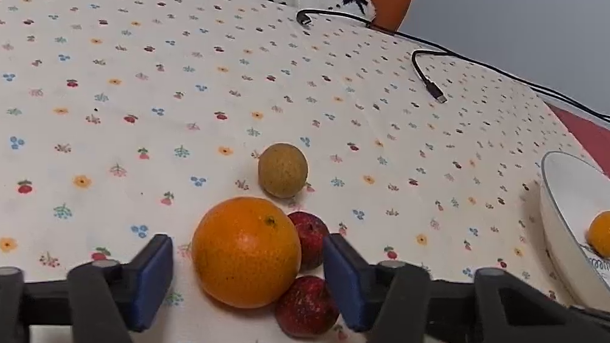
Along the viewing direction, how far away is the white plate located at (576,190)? 12.6 in
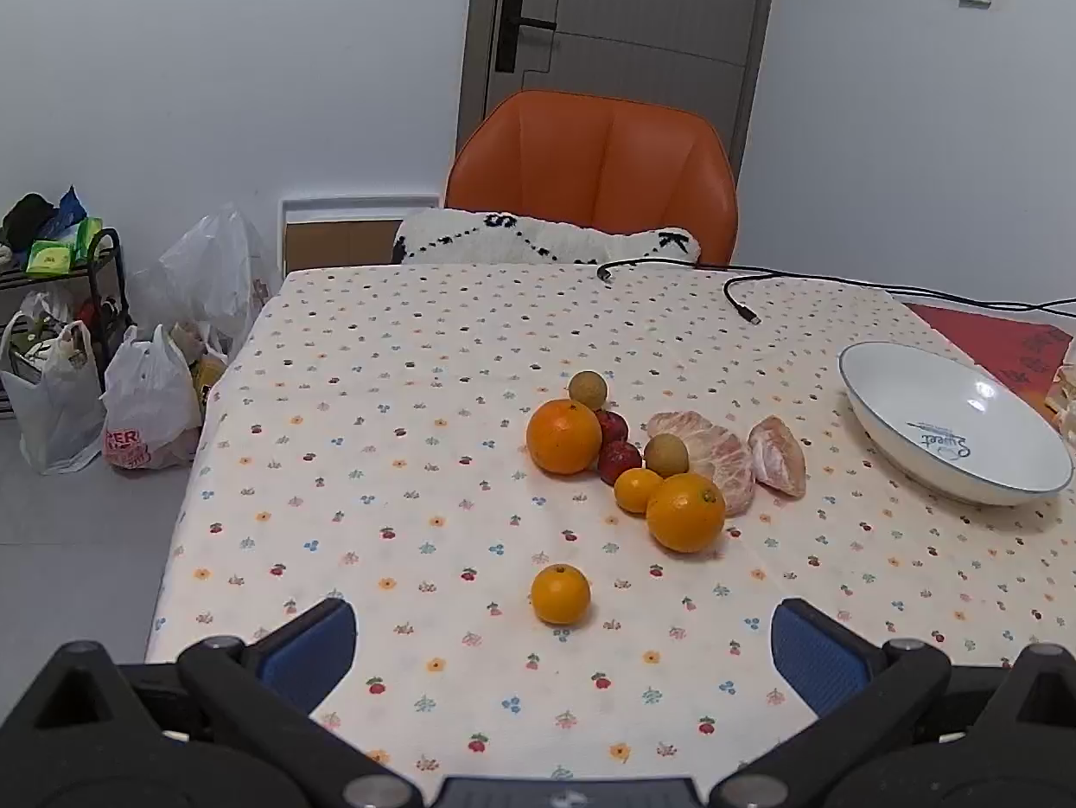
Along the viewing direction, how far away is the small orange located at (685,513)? 11.8 in
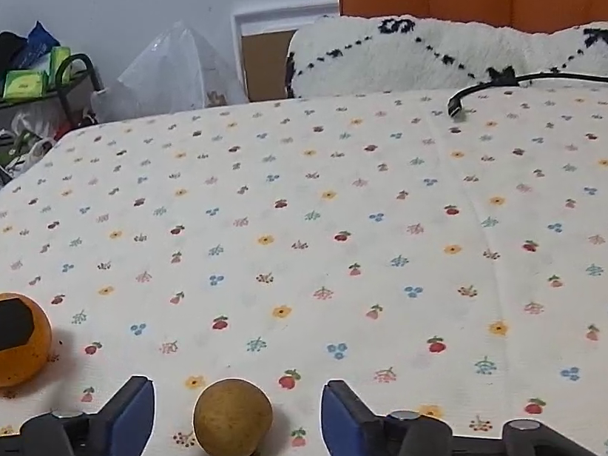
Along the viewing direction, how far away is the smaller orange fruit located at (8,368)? 8.3 in
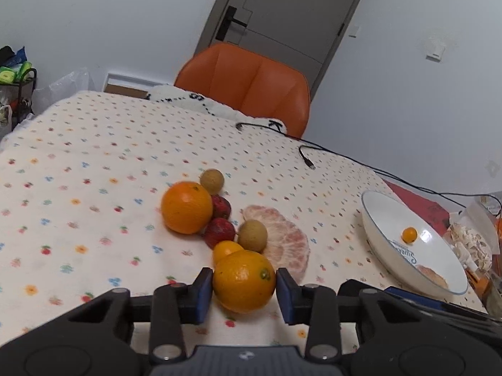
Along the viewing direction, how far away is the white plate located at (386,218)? 14.8 in
